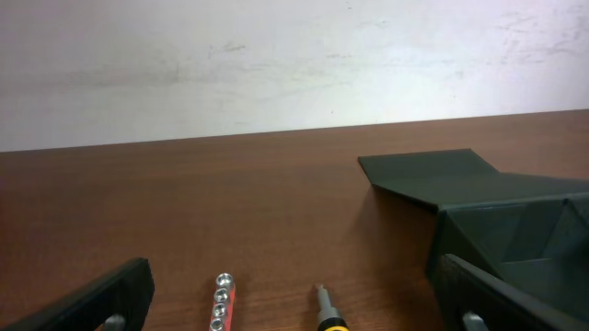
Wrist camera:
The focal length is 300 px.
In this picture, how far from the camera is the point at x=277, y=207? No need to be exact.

0.41 m

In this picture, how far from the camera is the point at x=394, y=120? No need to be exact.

0.66 m

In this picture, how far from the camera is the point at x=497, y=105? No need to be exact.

0.67 m

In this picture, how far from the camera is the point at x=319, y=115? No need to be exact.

0.63 m

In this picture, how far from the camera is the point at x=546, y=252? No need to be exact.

0.31 m

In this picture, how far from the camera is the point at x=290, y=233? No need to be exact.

0.36 m

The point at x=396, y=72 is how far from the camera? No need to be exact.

0.61 m

